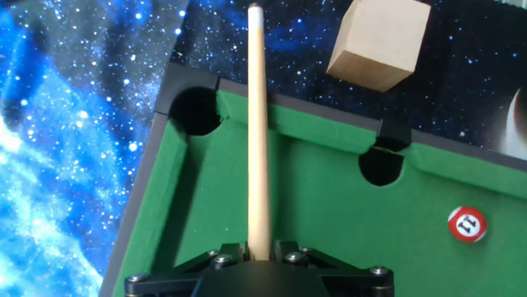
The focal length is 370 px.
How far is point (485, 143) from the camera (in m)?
0.35
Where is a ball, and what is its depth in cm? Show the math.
Pixel: (467, 223)
Edges: (467, 206), (467, 242)
Apparent size = 242 − 206 = 36 px
Physical size ≈ 2.4 cm
Distance from the camera = focal length × physical size / apparent size = 370 × 2.4 / 36 = 24.7 cm
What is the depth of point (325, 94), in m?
0.34
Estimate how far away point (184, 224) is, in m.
0.27
